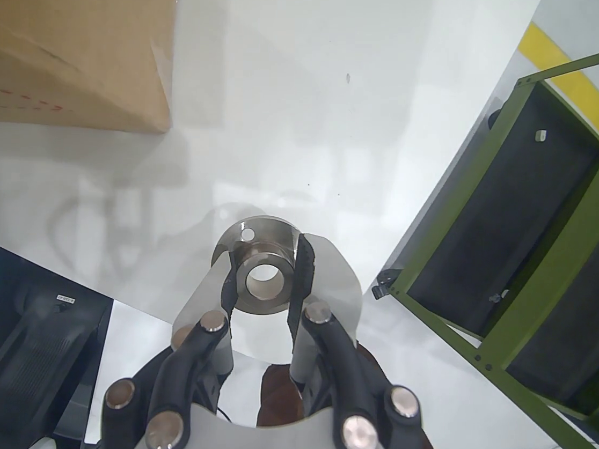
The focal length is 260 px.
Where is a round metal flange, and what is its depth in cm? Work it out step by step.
Pixel: (259, 240)
Opposite edges: (246, 312), (259, 215)
Size in pixels = √((259 - 246)² + (312 - 215)²) = 98 px
Physical size ≈ 5.2 cm
Depth = focal length · physical size / size in pixels = 260 · 5.2 / 98 = 13.8 cm
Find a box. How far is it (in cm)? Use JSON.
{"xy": [85, 55], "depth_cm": 8.2}
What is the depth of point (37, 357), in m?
0.567
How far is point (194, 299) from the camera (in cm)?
9.9
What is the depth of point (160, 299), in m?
0.198
